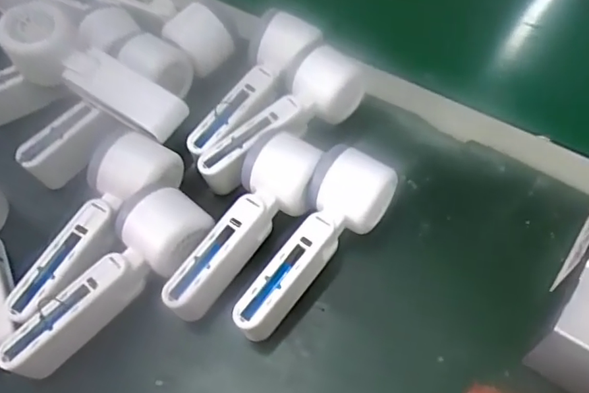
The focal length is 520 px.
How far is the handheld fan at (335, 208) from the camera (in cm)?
39.0
